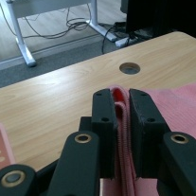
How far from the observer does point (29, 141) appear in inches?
13.33

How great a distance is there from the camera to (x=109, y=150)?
79mm

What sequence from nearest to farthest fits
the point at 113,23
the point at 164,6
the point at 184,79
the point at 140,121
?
the point at 140,121, the point at 184,79, the point at 164,6, the point at 113,23

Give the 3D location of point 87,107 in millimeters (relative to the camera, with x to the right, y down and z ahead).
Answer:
(-20, 18, 392)

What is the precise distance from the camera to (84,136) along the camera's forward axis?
7.4 cm

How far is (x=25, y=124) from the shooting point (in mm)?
366

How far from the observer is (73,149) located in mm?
66

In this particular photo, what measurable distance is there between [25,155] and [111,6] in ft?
8.529

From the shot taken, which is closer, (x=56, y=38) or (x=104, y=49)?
(x=104, y=49)

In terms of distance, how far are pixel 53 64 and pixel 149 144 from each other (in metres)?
1.649

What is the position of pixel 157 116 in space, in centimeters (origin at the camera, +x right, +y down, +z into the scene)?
(2.3, 0.7, 7.9)

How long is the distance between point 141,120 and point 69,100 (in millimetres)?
338

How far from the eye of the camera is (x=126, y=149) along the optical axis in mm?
93

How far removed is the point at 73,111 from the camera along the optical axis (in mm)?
385

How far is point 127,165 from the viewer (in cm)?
9.1

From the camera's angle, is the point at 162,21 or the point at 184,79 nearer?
the point at 184,79

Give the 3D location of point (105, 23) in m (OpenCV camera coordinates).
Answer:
(0.082, -0.805, 2.191)

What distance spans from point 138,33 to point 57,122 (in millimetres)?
1705

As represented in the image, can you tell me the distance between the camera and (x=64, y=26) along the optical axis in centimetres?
216.4

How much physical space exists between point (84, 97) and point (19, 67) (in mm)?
1382

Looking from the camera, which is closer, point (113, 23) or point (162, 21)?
point (162, 21)

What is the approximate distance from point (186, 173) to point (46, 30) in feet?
7.333

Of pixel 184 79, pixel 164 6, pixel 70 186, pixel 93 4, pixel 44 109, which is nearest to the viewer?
pixel 70 186
